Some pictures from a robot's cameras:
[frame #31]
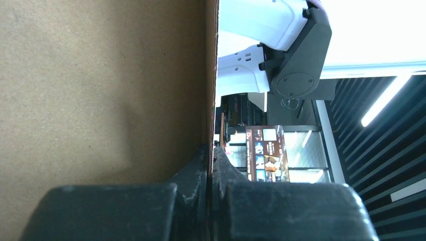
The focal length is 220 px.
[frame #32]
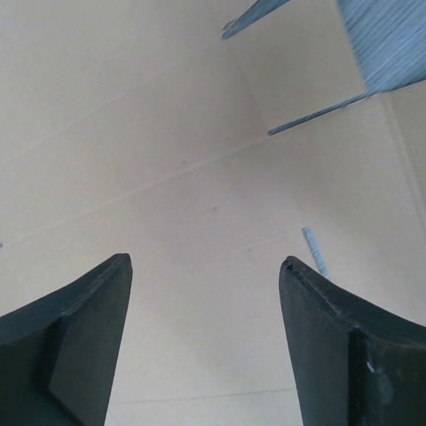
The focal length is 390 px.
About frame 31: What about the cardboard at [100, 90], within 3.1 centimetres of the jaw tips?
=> Nope.
